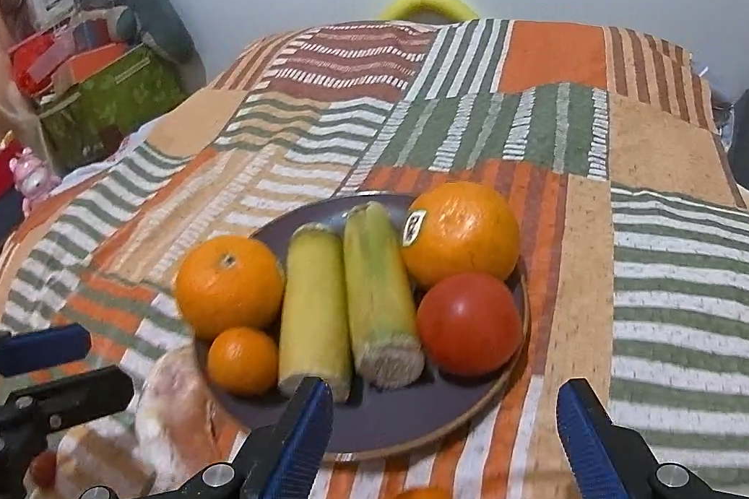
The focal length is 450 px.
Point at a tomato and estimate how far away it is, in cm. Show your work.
Pixel: (469, 320)
Edges: (450, 277), (487, 372)
Apparent size = sqrt((487 - 450)^2 + (372 - 277)^2) = 102 px
Actual size: about 4.7 cm
Depth = focal length * actual size / apparent size = 450 * 4.7 / 102 = 20.7 cm
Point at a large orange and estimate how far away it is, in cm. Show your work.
Pixel: (461, 226)
Edges: (402, 238), (519, 226)
Apparent size = sqrt((519 - 402)^2 + (238 - 226)^2) = 118 px
Actual size: about 6.1 cm
Depth = focal length * actual size / apparent size = 450 * 6.1 / 118 = 23.3 cm
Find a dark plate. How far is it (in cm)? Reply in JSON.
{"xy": [376, 424], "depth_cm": 19.8}
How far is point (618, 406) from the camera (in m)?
0.198
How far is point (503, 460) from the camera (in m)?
0.186
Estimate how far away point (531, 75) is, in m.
0.420
